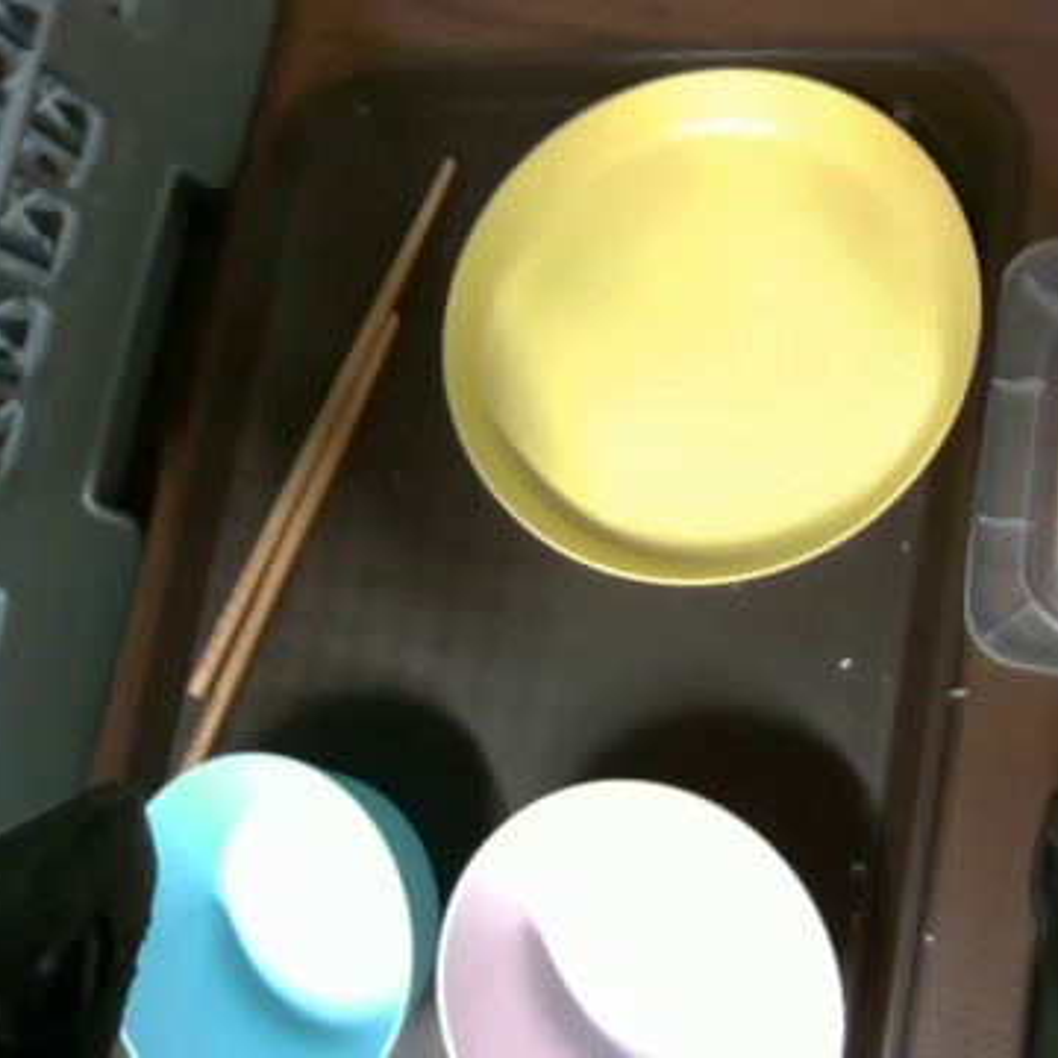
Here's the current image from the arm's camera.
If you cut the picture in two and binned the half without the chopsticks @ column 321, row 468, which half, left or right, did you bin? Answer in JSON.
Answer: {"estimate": "right"}
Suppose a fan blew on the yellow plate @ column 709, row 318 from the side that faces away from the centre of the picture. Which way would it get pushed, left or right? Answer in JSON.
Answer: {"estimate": "left"}
